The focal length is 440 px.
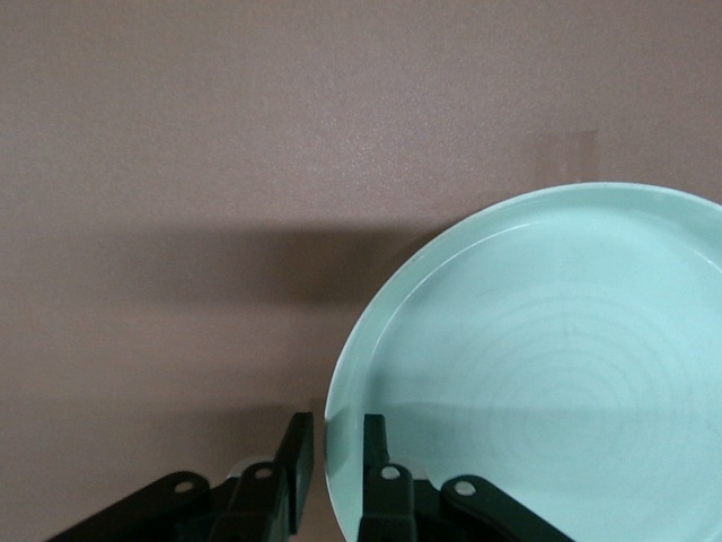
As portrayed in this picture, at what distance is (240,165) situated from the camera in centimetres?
15.7

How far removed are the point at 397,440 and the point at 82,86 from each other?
0.570 ft

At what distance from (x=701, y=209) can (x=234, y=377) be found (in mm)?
176

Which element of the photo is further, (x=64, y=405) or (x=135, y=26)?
(x=64, y=405)

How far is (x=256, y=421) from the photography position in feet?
0.57

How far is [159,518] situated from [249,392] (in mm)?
73

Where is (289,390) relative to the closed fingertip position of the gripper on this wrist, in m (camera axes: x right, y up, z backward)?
(-0.019, 0.018, -0.006)

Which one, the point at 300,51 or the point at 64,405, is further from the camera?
the point at 64,405

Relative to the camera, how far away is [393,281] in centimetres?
14.6

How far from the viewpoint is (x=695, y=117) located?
152mm

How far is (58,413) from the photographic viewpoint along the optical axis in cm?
17.3

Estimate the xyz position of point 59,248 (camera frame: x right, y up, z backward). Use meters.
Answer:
(-0.115, 0.010, -0.163)

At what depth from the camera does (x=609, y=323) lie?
0.532 feet

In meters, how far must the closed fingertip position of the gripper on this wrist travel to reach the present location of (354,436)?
0.007

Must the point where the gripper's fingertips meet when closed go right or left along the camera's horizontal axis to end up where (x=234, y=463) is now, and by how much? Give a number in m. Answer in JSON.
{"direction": "left", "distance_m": 0.042}

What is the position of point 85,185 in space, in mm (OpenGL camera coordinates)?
(-102, 33, -159)

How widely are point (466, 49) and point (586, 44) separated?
0.135 feet

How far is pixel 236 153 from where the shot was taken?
0.16 m

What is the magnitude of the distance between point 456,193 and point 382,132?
3.4 cm

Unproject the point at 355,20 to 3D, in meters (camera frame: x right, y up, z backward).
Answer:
(-0.003, 0.087, -0.149)

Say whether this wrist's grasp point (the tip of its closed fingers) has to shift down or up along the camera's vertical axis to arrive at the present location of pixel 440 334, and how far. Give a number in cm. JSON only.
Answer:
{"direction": "up", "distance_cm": 4.0}

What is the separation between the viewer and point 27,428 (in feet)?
0.57

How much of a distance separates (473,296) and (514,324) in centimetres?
2.0

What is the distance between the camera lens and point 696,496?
172 mm
